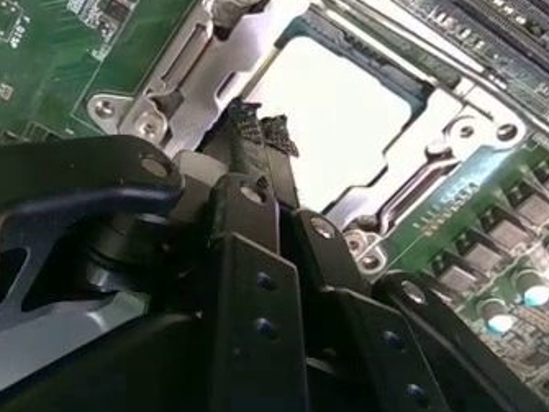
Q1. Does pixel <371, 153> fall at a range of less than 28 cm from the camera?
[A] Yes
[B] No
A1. [A] Yes

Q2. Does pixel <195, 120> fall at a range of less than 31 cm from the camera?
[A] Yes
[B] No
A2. [A] Yes

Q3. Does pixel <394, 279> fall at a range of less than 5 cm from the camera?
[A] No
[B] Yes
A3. [A] No

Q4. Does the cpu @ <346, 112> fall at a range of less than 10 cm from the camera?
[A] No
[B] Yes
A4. [A] No

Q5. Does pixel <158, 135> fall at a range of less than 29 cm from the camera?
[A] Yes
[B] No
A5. [A] Yes

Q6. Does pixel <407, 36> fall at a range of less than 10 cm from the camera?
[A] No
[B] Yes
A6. [A] No

